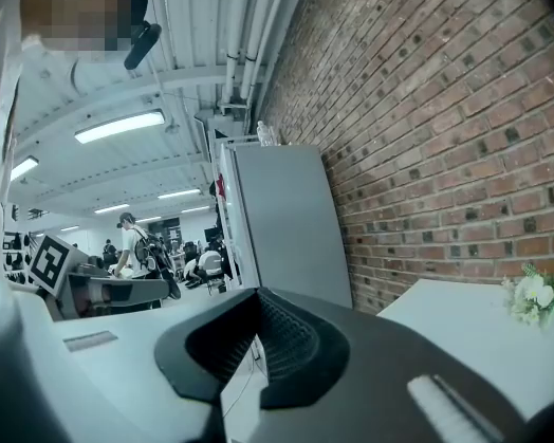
Between point (x=263, y=139) and point (x=169, y=107), the object deeper in the scene is point (x=169, y=107).
The direct distance between point (x=391, y=167) and point (x=308, y=120) works out to 69.4 cm.
The camera's distance to point (x=295, y=89) comes out to 100.7 cm.
